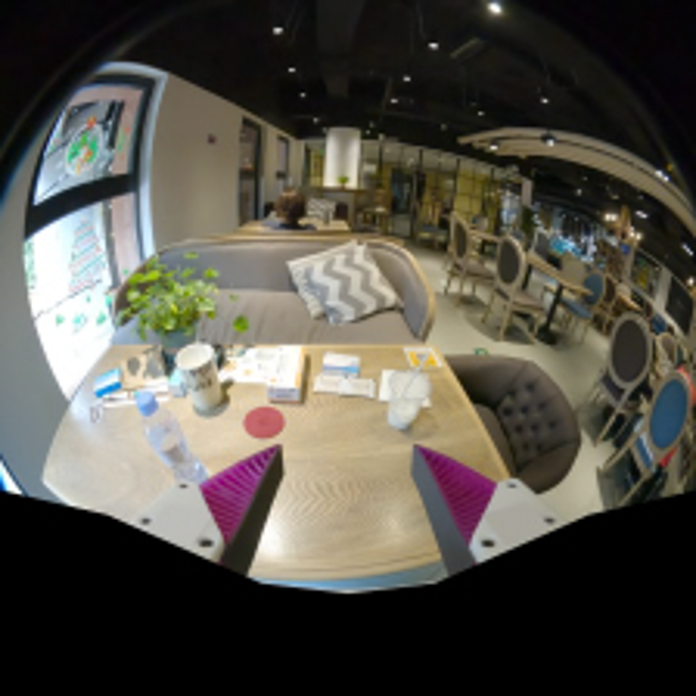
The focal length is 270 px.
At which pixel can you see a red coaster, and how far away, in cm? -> (x=265, y=421), 55.3 centimetres
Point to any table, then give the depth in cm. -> (x=343, y=467), 47.8 centimetres
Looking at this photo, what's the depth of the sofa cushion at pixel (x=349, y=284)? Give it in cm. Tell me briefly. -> That's 137.6 centimetres.
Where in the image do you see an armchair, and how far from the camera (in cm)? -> (x=523, y=411), 84.1 centimetres
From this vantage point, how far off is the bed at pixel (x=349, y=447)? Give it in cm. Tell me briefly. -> I can't answer that: there isn't a bed in the photo.
